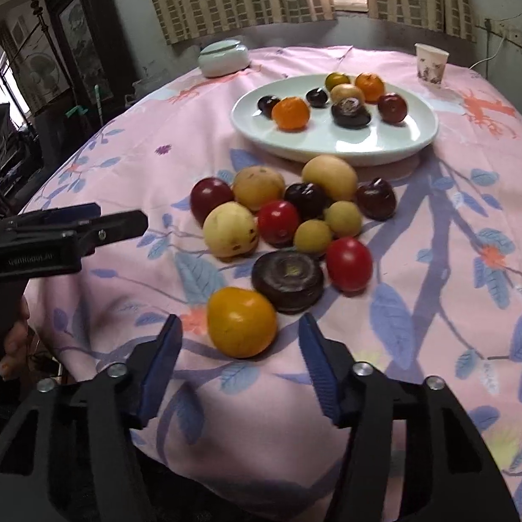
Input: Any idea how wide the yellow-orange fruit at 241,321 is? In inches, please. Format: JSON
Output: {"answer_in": 1.5}
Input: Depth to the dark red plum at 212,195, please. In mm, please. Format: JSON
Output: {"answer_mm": 200}
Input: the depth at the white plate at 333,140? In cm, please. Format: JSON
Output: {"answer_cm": 25.2}
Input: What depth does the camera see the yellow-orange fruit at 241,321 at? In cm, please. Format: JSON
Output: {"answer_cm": 12.6}
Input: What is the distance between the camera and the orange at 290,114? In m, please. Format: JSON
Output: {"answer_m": 0.258}
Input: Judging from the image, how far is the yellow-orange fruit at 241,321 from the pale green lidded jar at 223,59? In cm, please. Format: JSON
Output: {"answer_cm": 65.4}
